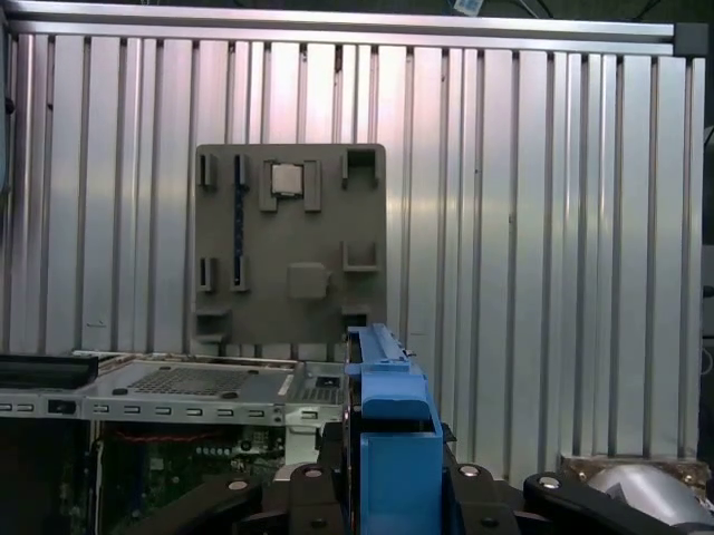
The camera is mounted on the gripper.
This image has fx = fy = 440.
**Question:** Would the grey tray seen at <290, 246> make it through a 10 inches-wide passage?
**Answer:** yes

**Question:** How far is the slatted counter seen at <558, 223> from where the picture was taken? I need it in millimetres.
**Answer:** Maybe 496 millimetres.

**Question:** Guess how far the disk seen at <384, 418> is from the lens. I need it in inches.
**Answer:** Depth: 4.7 inches.

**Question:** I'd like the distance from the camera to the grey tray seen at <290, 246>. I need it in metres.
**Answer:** Estimated at 0.482 metres.

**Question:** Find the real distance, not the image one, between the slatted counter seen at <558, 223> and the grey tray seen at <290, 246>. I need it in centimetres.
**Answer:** Around 30.0 centimetres.

